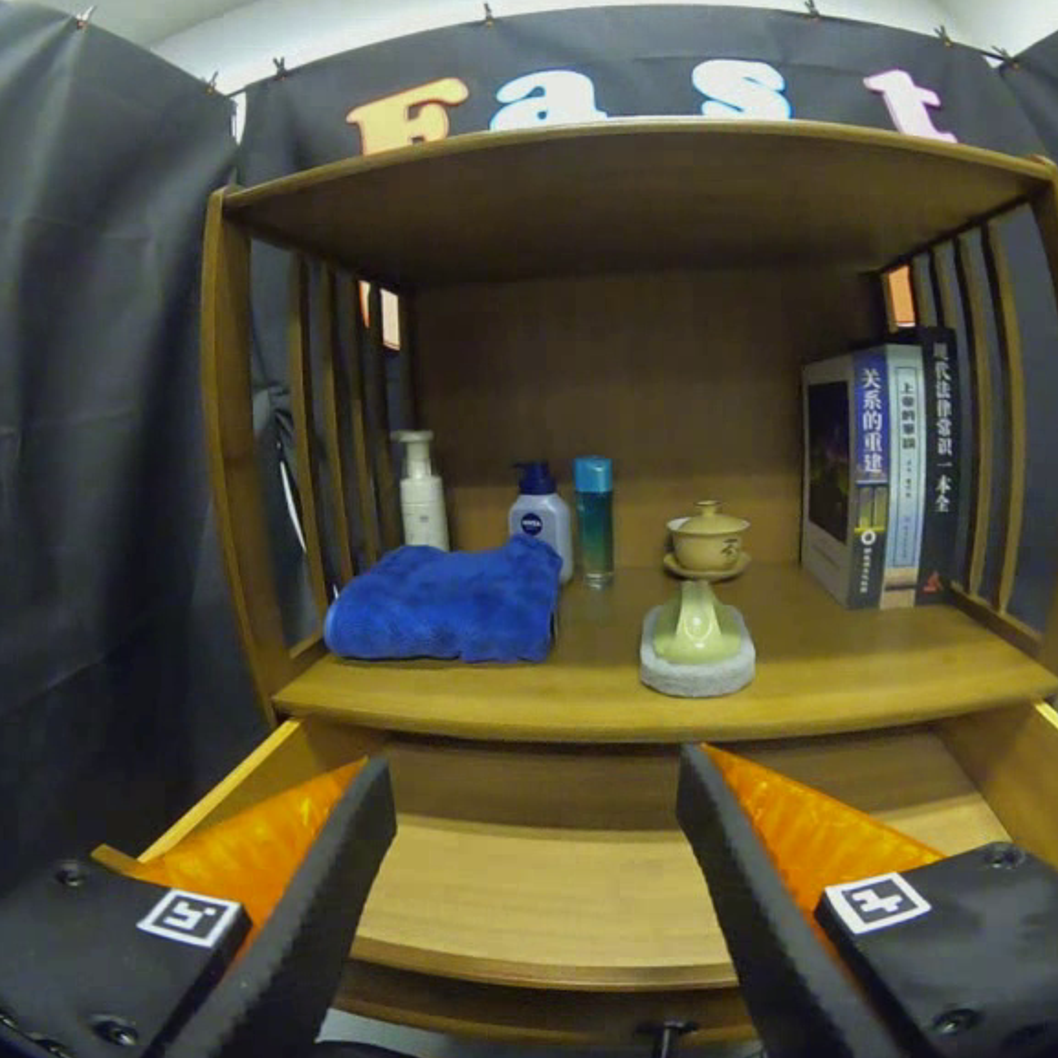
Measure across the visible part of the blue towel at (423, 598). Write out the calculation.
True size ≈ 15.8 cm
Edge pixels: (338, 598), (556, 598)
Size in pixels = 556 − 338 = 218 px
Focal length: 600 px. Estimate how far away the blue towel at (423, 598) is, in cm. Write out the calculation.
Distance = focal length × true size / size in pixels = 600 × 15.8 / 218 = 43.5 cm
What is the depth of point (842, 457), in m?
0.480
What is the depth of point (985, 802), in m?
0.314
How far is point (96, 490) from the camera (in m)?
0.760
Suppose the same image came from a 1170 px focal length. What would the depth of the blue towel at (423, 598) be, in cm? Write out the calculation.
Distance = focal length × true size / size in pixels = 1170 × 15.8 / 218 = 84.8 cm
